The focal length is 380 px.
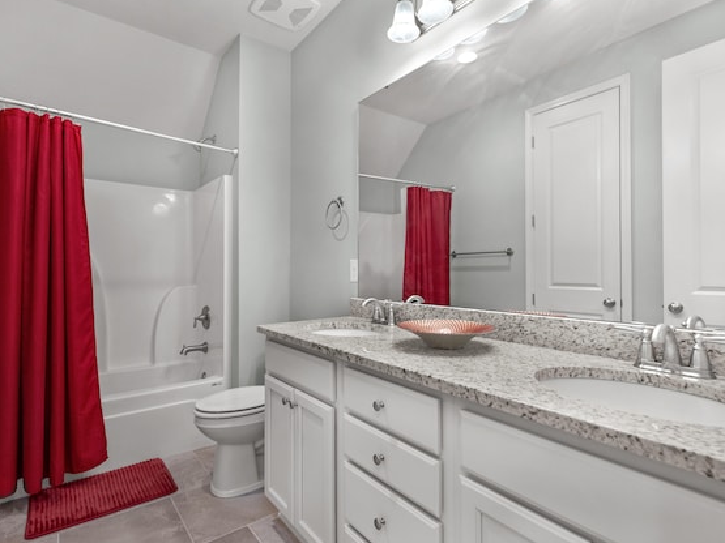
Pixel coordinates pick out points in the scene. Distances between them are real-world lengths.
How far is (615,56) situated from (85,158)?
3.22 metres

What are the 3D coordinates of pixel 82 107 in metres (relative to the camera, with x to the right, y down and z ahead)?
(-1.97, -1.15, 2.59)

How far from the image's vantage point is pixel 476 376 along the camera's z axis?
3.06ft

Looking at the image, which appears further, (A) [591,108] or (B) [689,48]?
(A) [591,108]

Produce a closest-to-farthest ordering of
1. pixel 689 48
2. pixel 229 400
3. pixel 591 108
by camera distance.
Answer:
pixel 689 48, pixel 591 108, pixel 229 400

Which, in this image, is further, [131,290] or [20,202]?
[131,290]

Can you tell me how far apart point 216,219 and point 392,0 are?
5.59ft

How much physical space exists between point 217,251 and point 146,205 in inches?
36.1

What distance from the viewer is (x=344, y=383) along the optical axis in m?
1.25

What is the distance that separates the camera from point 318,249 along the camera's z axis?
242 centimetres

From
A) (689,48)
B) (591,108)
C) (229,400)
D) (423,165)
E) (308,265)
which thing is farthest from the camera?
(308,265)

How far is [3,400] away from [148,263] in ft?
4.92

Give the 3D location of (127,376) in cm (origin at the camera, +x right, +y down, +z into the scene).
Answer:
(-177, 79, 280)

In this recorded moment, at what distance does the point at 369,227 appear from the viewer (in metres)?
2.07

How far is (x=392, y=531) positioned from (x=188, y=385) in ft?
5.67

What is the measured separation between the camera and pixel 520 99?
1378 millimetres

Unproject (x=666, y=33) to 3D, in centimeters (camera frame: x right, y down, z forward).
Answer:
(81, -64, 104)

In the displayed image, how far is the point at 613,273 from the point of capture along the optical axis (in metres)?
1.15

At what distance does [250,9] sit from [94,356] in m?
2.16

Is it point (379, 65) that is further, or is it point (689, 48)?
point (379, 65)

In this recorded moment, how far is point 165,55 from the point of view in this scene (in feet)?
8.52

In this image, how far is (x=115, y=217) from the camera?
2842 millimetres

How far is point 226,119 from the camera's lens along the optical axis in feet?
8.70
